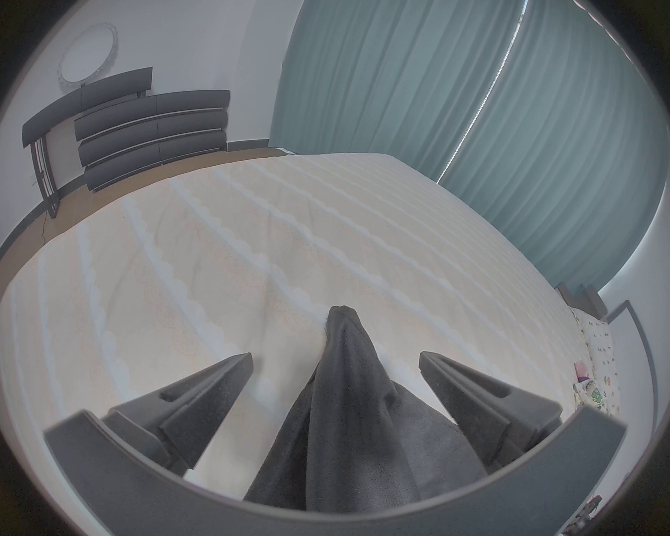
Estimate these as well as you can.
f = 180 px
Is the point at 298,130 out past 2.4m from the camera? No
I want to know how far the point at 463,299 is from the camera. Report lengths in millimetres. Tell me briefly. From the viewpoint of this photo, the point at 463,299 is 233mm away.
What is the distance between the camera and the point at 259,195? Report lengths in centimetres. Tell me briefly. The estimated depth of the point at 259,195 from the camera is 25cm.
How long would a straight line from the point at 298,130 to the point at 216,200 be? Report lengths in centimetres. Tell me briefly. The point at 298,130 and the point at 216,200 are 173cm apart.
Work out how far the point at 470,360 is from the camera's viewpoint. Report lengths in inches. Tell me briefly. From the viewpoint of this photo, the point at 470,360 is 6in away.
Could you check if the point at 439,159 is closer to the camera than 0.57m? No
